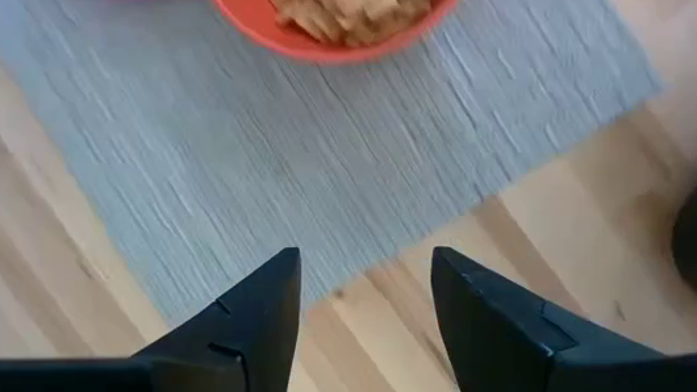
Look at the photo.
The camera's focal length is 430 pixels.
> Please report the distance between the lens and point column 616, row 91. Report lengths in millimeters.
Somewhere near 258 millimeters.
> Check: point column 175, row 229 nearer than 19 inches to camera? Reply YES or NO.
YES
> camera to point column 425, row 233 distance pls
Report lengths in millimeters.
282 millimeters, roughly.
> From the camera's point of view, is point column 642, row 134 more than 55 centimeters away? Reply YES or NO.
NO
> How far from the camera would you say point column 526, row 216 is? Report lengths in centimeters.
Roughly 27.3 centimeters from the viewpoint.
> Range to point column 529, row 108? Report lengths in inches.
Its depth is about 10.4 inches.
